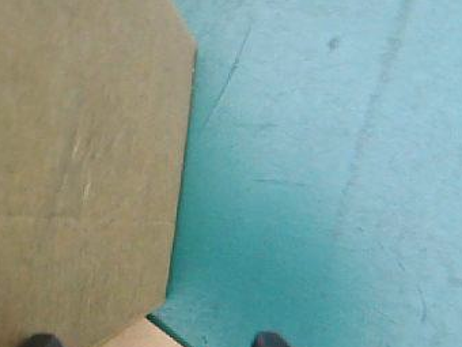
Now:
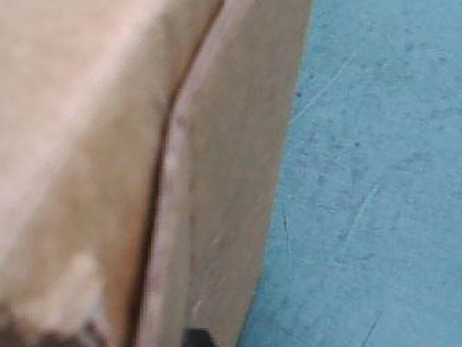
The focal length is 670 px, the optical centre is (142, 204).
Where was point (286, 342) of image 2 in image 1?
hidden
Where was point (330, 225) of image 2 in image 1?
out of view
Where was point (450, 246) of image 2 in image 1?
out of view
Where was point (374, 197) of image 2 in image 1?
out of view
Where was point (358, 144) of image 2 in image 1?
out of view
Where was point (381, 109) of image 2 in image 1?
out of view
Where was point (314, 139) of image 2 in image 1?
out of view
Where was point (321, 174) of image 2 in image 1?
out of view
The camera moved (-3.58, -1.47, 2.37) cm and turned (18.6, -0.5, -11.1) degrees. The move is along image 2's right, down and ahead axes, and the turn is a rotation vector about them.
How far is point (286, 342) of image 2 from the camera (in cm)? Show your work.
Same point in image 1: hidden, so can't triangulate
Estimated depth ~ 24.0 cm
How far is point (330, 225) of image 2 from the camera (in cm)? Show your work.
Same point in image 1: out of view, so can't triangulate
Estimated depth ~ 25.2 cm
